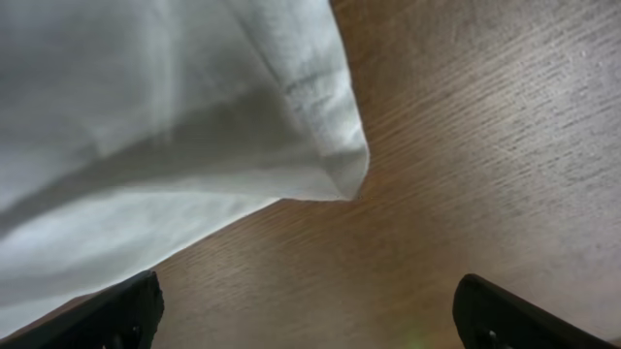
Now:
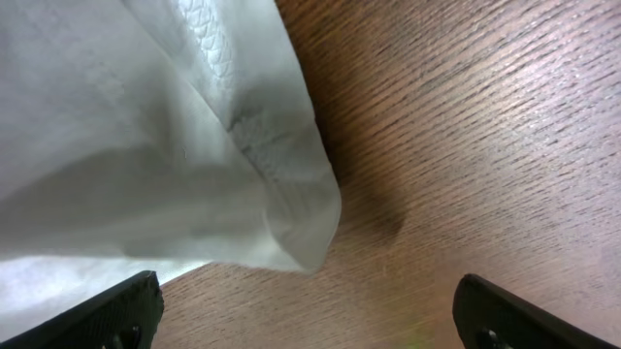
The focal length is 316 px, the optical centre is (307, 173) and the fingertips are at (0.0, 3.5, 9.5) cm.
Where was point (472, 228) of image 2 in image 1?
[456, 213]
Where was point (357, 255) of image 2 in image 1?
[367, 233]
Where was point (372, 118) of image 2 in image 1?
[380, 129]
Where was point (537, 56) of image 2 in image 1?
[496, 88]
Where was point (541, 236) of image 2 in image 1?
[510, 221]
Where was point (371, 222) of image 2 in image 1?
[378, 206]
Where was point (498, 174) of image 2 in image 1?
[473, 172]
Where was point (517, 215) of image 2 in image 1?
[490, 204]
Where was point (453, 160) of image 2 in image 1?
[440, 160]
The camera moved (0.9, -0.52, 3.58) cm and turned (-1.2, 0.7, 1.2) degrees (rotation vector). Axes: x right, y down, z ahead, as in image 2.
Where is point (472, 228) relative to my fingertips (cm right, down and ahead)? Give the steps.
Same point in image 1: (456, 213)
Lens distortion: small
Without the rotation = (456, 213) rotated by (1.2, -0.7, -1.2) degrees = (452, 203)
Parallax in y = 203 - 228 = -25 px
Pixels from centre = 203 - 173 = 30 px
Depth = (focal length · move down - pixels from centre · move ahead) / parallax = (316 · (-0.52) - 30 · 3.58) / (-25) = (-164.32 - 107.4) / (-25) = -271.72 / (-25) = 10.9 cm
Right of the camera = (x - centre x) · depth / focal length = (472 - 307) · 10.9 / 316 = 5.7 cm
Down from the camera = (y - centre y) · depth / focal length = (228 - 173) · 10.9 / 316 = 1.9 cm
Offset = (right, down, depth) - fingertips = (5.7, 1.9, 10.9) - (0.0, 3.5, 9.5) = (5.7, -1.6, 1.4) cm
If I closed now, would that point be between the fingertips? no
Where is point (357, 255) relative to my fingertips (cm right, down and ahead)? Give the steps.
Same point in image 1: (367, 233)
Lens distortion: small
Without the rotation = (367, 233) rotated by (1.2, -0.7, -1.2) degrees = (364, 225)
Parallax in y = 225 - 255 = -30 px
Pixels from centre = 225 - 173 = 52 px
Depth = (focal length · move down - pixels from centre · move ahead) / parallax = (316 · (-0.52) - 52 · 3.58) / (-30) = (-164.32 - 186.16) / (-30) = -350.48 / (-30) = 11.7 cm
Right of the camera = (x - centre x) · depth / focal length = (357 - 307) · 11.7 / 316 = 1.9 cm
Down from the camera = (y - centre y) · depth / focal length = (255 - 173) · 11.7 / 316 = 3.0 cm
Offset = (right, down, depth) - fingertips = (1.9, 3.0, 11.7) - (0.0, 3.5, 9.5) = (1.9, -0.5, 2.2) cm
If I closed now, would that point be between the fingertips? no
